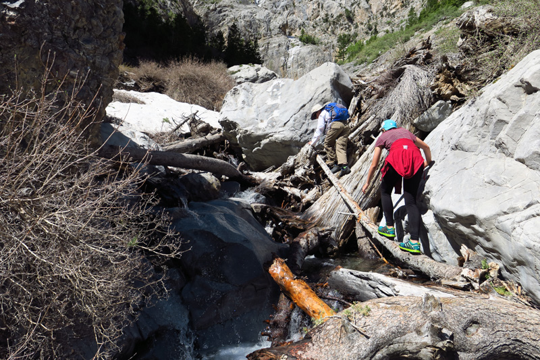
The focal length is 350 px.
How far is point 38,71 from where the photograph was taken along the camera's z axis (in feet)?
14.3

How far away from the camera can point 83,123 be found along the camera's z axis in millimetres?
4957

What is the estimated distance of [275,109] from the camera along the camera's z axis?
30.1ft

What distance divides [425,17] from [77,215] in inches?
1014

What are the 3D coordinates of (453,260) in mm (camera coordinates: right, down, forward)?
(2299, 1004, 4391)

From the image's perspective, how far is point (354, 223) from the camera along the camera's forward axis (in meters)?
6.48

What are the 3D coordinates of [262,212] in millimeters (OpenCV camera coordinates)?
(-150, 628, 6809)

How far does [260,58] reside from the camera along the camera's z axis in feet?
78.8

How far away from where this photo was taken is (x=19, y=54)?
4.15 meters

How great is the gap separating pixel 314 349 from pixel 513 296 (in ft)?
6.44

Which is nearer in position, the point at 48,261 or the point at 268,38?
the point at 48,261

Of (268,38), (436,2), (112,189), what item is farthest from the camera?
(268,38)

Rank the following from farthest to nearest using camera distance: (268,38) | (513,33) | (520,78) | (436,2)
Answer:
(268,38) > (436,2) > (513,33) > (520,78)

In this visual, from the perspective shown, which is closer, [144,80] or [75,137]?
[75,137]

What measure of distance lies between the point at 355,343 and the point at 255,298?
2.02m

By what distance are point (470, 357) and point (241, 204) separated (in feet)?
14.2

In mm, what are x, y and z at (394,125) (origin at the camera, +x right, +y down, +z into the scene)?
(1822, -800, 5141)

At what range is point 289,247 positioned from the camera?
581cm

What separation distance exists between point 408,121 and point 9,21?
6.37 m

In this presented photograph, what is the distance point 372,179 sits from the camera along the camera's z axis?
6227mm

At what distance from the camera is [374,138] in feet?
24.0

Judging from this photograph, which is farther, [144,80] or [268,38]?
[268,38]

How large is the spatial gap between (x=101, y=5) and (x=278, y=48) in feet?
83.4
